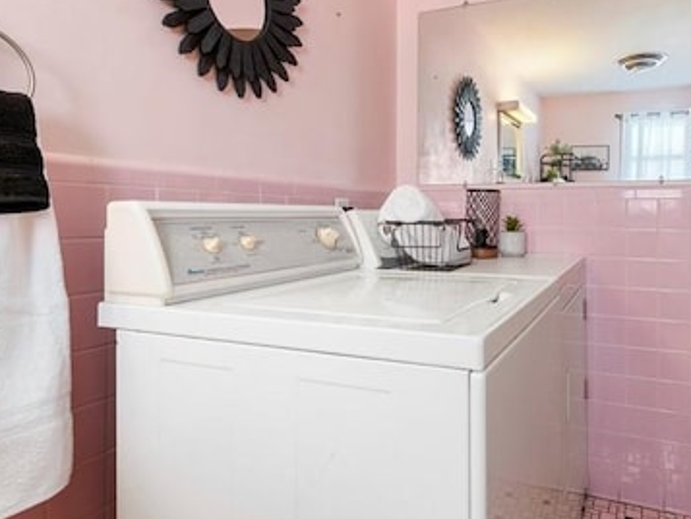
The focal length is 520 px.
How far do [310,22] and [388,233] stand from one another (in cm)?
75

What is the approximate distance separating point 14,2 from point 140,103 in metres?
0.28

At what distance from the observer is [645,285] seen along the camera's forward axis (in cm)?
174

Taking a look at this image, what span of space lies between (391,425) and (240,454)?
0.28m

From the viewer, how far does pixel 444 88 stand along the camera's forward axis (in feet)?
7.02

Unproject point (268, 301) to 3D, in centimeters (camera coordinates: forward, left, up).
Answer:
(103, 13, -7)

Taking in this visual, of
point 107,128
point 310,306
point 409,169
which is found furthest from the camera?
point 409,169

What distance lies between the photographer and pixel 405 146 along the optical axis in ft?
7.30

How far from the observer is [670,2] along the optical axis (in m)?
1.63

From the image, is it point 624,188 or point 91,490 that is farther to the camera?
point 624,188

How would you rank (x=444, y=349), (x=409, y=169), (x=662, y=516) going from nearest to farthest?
1. (x=444, y=349)
2. (x=662, y=516)
3. (x=409, y=169)

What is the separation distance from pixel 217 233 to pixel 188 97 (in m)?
0.41

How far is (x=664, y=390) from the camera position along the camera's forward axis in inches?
68.2

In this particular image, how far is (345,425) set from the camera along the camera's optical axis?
2.63ft

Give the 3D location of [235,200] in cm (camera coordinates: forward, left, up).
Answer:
(147, 28, 16)

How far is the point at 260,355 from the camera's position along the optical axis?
34.6 inches

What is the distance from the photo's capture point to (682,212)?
1.65 m

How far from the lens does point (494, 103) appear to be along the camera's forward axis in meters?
2.09

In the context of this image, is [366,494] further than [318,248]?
No

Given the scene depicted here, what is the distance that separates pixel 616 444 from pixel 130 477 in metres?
1.60

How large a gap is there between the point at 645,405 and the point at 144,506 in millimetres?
1600

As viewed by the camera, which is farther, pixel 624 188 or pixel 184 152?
pixel 624 188

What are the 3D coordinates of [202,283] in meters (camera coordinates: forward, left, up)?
(1.08, 0.26, -0.04)
